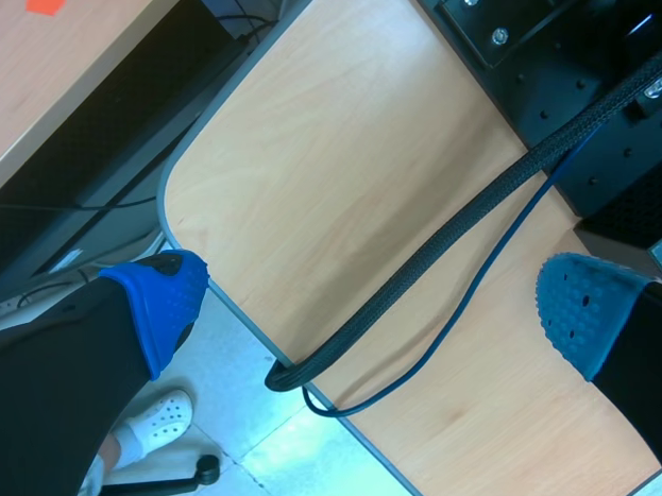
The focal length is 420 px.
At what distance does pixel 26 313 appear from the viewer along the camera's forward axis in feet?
2.351

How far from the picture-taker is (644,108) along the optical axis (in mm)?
274

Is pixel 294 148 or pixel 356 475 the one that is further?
pixel 356 475

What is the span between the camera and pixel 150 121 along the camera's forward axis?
456 millimetres

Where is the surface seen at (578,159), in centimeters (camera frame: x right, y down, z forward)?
(17.3, -6.2, 29.0)

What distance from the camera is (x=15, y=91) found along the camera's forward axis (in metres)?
0.298

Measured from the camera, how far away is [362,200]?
30.4cm

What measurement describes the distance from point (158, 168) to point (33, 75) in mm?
264

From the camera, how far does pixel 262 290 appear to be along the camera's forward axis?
31.7 cm

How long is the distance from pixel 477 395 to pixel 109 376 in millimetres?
315

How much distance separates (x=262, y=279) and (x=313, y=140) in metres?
0.109

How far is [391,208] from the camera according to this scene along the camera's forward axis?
305 millimetres

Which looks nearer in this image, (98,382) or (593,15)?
(98,382)

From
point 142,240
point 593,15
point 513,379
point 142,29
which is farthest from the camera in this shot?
point 142,240

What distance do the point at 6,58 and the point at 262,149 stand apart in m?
0.189

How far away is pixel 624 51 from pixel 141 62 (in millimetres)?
421

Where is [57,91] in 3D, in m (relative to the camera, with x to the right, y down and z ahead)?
(-0.195, -0.112, 0.299)

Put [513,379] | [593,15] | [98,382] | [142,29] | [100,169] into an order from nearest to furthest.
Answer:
1. [98,382]
2. [593,15]
3. [142,29]
4. [513,379]
5. [100,169]

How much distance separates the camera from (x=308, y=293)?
31.7 cm

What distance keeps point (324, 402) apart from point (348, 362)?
4.0cm

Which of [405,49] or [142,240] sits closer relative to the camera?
[405,49]

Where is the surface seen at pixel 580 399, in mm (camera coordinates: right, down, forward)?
(205, 125, 337)

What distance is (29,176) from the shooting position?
0.443 m
